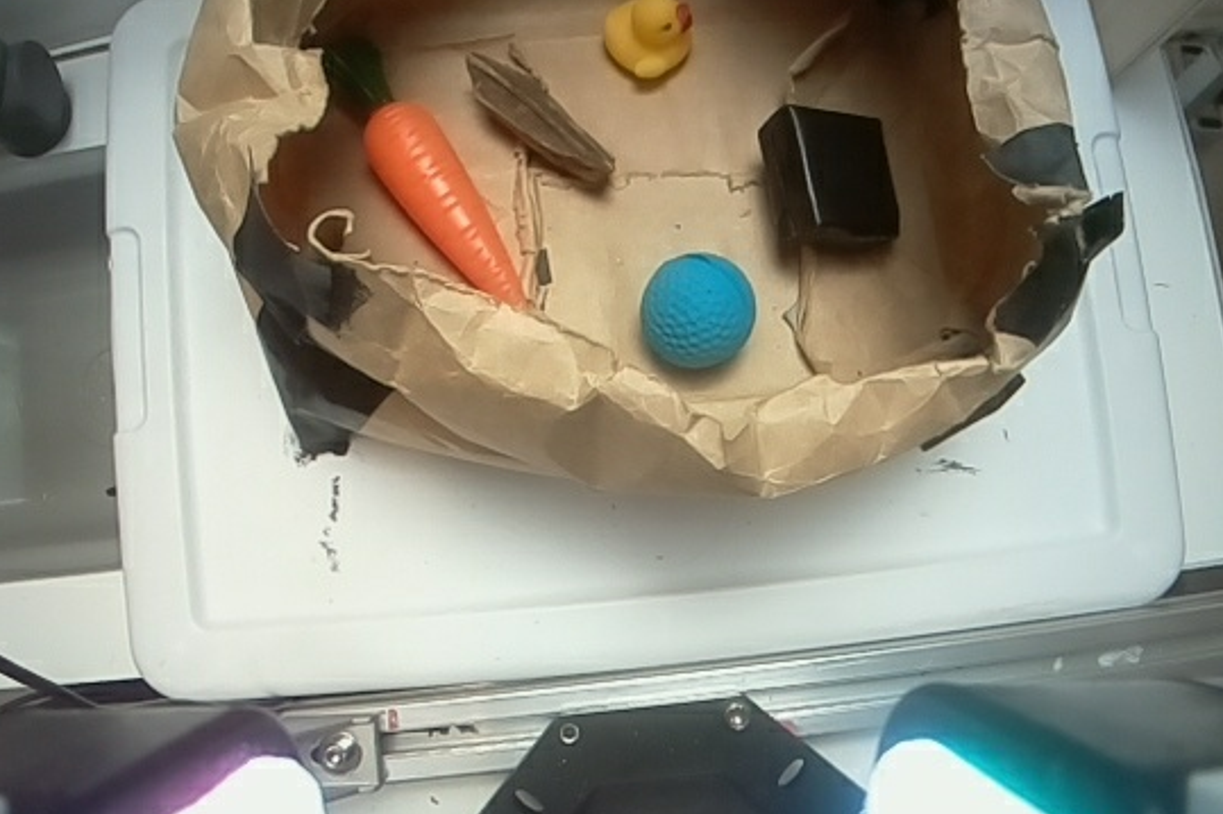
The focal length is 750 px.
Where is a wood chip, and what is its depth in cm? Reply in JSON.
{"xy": [538, 116], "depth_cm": 27.8}
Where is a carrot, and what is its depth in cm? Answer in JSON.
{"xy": [443, 198], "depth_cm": 27.1}
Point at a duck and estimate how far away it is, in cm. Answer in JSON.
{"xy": [647, 30], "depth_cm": 27.8}
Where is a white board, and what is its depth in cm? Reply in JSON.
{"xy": [629, 567], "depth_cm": 28.2}
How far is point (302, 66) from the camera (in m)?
0.192
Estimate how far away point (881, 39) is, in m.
0.283
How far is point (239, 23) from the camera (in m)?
0.188
